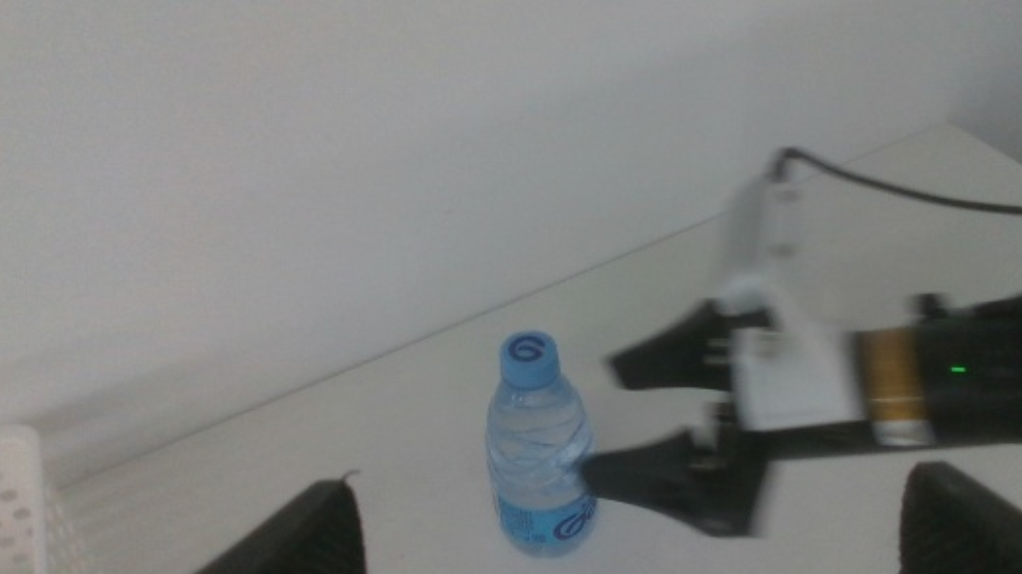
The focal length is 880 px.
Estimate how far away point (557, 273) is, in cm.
74.8
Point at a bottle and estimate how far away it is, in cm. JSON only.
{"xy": [540, 438], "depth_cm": 48.4}
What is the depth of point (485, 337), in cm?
70.7
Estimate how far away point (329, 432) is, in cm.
64.5
